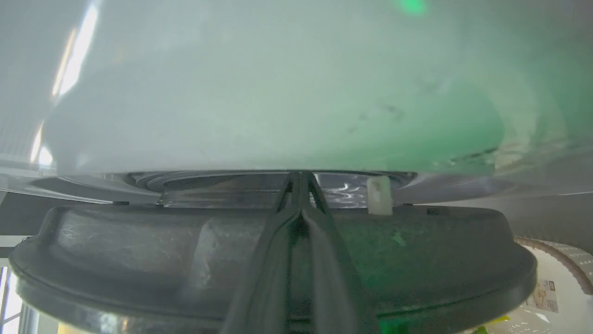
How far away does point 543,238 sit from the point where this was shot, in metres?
0.268 metres
